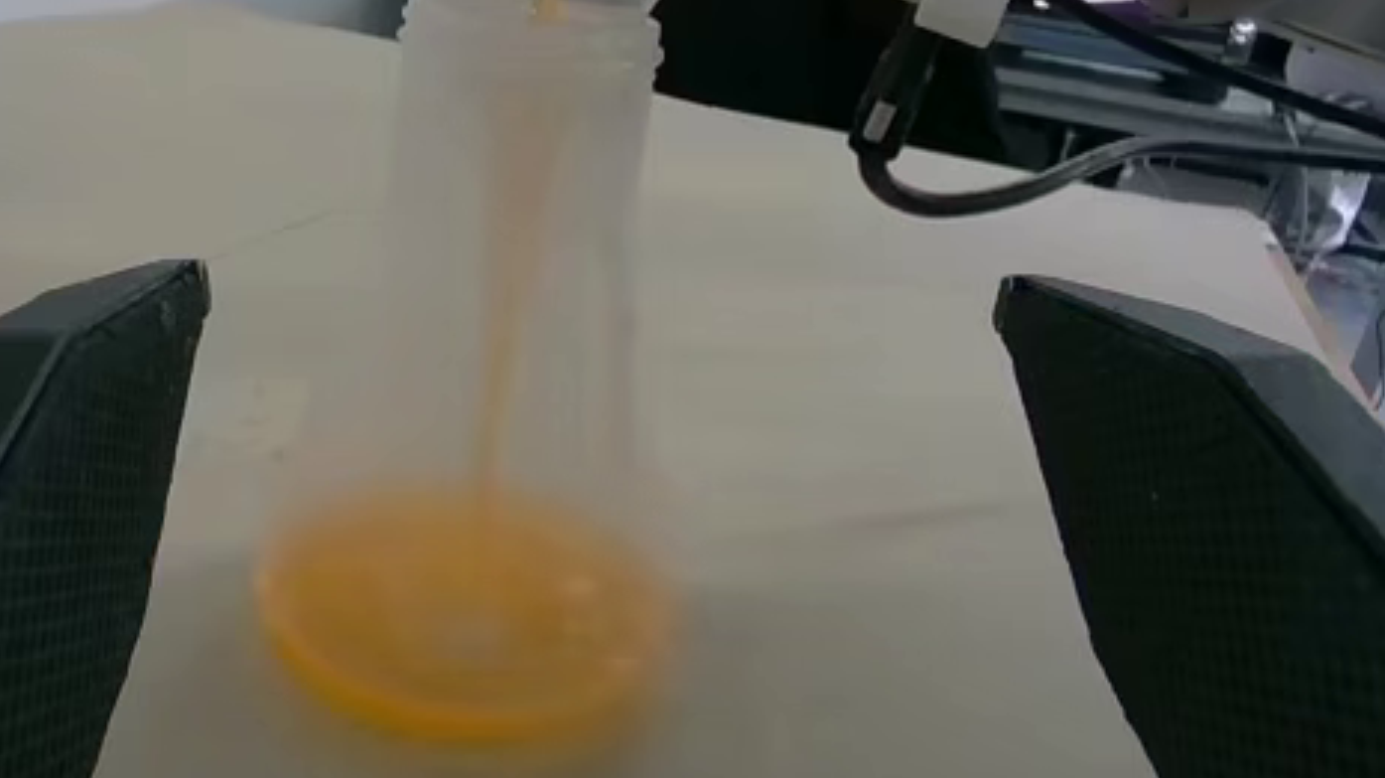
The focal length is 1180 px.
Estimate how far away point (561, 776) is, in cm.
22.6
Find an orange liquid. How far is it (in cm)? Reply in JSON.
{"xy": [418, 648], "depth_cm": 24.1}
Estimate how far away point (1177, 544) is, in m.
0.074
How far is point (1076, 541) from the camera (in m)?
0.087
